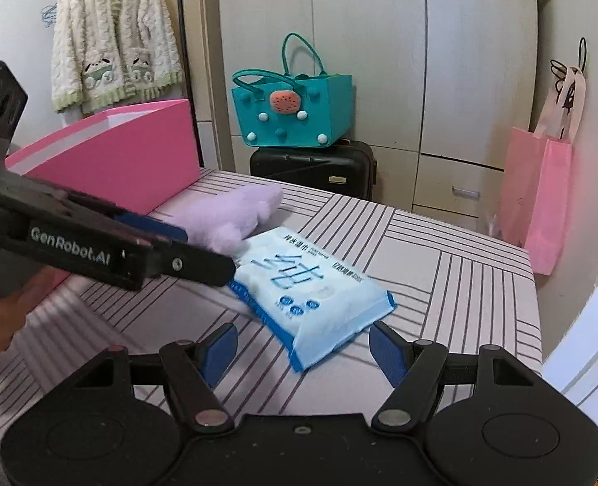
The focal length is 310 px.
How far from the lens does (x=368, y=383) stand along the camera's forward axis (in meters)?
0.155

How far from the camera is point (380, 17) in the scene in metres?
0.716

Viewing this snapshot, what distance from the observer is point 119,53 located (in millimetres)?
881

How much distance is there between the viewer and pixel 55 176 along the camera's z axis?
0.664ft

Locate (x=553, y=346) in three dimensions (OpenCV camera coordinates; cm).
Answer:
(42.6, 16.6, 36.4)

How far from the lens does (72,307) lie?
20.3 cm

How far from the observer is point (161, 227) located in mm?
201

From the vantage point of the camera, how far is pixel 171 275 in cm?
13.6

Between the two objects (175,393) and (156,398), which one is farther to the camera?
(156,398)

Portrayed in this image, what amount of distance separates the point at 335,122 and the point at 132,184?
653 millimetres

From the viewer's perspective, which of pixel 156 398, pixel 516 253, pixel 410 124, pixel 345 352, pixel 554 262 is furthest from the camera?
pixel 410 124

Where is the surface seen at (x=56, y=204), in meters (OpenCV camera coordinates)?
(-0.099, -0.018, 0.097)

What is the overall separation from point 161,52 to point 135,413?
4.415ft

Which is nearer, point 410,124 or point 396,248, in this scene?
point 396,248

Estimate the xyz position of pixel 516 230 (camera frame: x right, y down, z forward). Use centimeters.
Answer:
(46.1, -3.4, 54.0)

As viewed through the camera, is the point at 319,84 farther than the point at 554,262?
Yes

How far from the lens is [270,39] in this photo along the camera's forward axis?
87.3cm

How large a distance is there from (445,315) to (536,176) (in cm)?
46.8

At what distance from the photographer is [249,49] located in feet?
3.014

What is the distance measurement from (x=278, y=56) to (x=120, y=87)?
60.0cm

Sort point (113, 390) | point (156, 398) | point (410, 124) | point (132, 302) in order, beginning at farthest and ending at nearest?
point (410, 124) > point (132, 302) > point (156, 398) > point (113, 390)

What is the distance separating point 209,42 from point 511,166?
1.198 meters

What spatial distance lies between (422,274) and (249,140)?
2.640 feet
